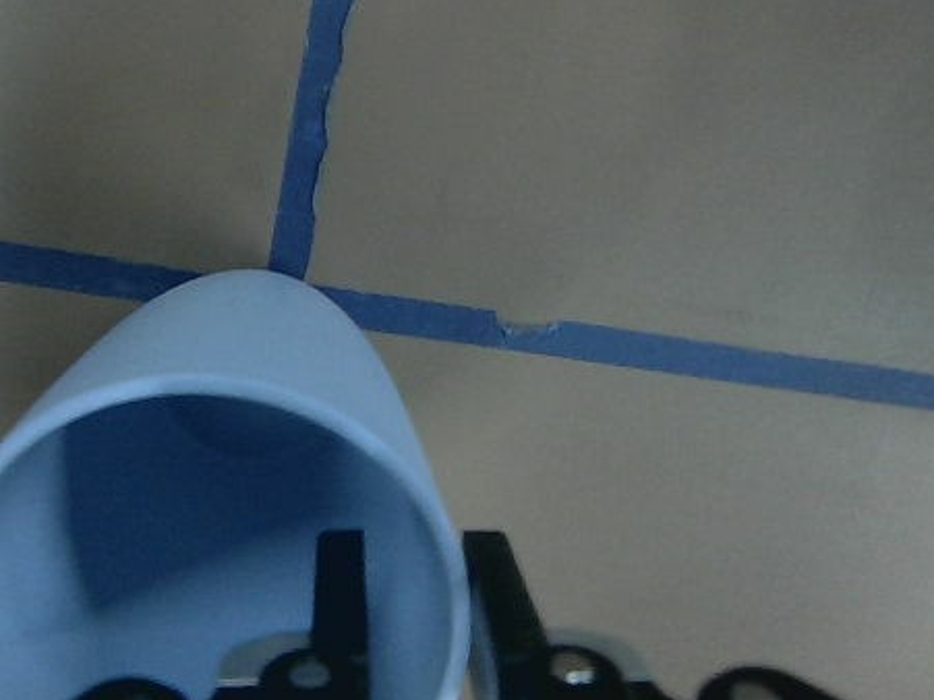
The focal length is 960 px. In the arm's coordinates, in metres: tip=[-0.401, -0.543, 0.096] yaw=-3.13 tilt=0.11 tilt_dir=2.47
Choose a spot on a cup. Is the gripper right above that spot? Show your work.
Cup: pixel (187, 473)
Where the gripper would land: (397, 543)
Gap right in the picture ≈ -0.043 m
Gap up in the picture ≈ -0.010 m (as if seen from straight overhead; perspective puts the point's pixel above the landing spot)
Picture right, in the arm's axes = (cos(yaw), sin(yaw)) = (cos(-3.13), sin(-3.13)) = (-1.000, -0.012)
Picture up, in the arm's axes = (-sin(yaw), cos(yaw)) = (0.012, -1.000)
Move = gap right × picture right + gap up × picture up = -0.043 × (-1.000, -0.012) + (-0.010) × (0.012, -1.000) = (0.043, 0.011) m
Target = tip + move = (-0.401, -0.543) + (0.043, 0.011) = (-0.358, -0.532) m
Distance to move = √(0.043² + 0.011²) = 0.044 m
Lined up (within 0.02 m)? 0.044 ≥ 0.02, so no
